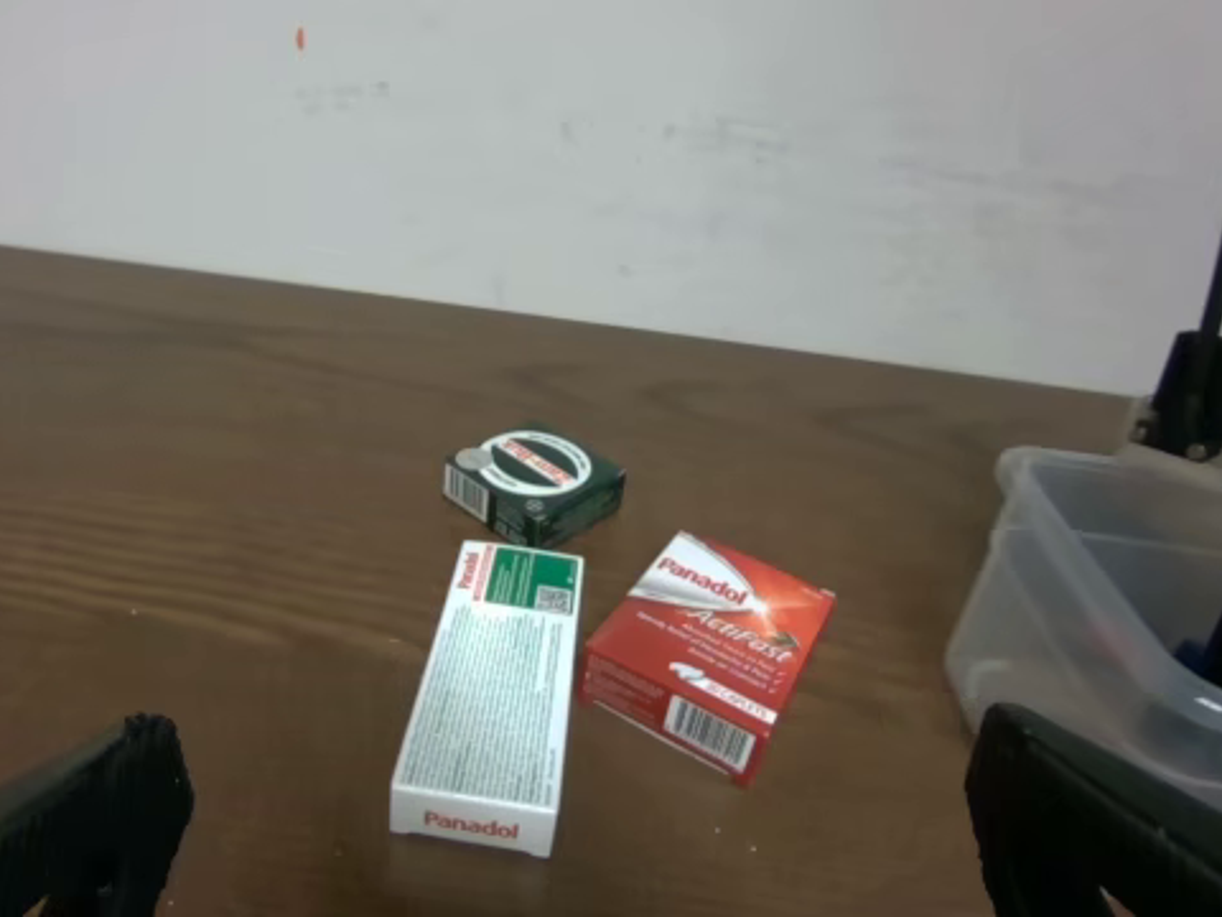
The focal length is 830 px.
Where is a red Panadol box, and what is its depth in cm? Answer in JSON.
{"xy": [701, 645], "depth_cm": 30.1}
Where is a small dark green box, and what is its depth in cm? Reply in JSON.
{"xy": [533, 482], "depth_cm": 38.2}
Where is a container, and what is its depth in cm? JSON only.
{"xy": [1121, 548], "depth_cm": 32.1}
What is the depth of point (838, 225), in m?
0.560
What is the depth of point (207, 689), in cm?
29.3
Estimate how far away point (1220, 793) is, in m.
0.220
